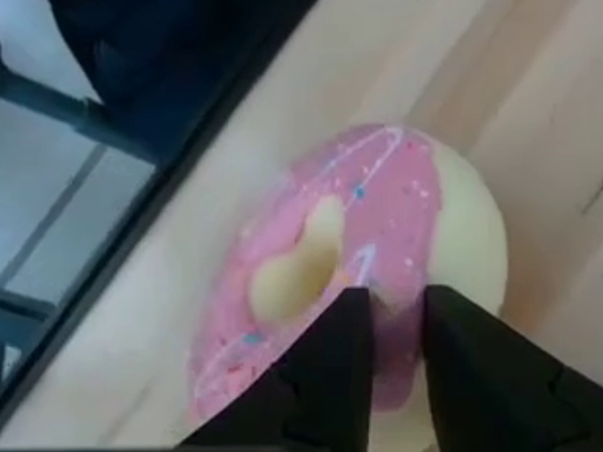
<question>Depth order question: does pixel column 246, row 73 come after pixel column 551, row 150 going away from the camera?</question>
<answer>Yes</answer>
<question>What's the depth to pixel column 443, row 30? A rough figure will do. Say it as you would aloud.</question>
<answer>Nineteen centimetres</answer>
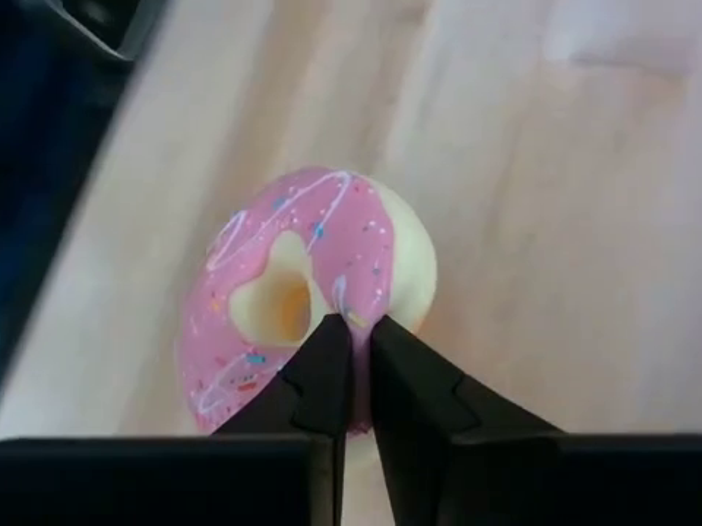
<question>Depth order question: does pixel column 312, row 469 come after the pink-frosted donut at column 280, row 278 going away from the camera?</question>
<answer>No</answer>
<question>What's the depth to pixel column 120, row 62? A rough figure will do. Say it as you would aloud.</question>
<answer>Twenty-three centimetres</answer>
